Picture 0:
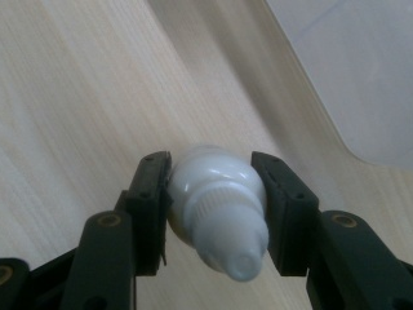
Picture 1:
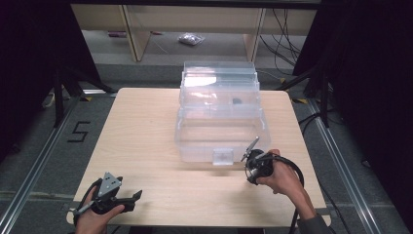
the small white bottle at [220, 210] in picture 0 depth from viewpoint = 7 cm
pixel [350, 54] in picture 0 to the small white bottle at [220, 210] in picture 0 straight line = 14 cm
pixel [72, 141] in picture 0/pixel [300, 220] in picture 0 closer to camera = pixel [300, 220] in picture 0
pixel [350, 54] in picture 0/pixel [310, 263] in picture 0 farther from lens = pixel [350, 54] in picture 0
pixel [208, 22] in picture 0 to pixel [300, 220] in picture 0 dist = 12 cm
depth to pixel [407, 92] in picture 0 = 17 cm
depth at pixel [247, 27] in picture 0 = 15 cm
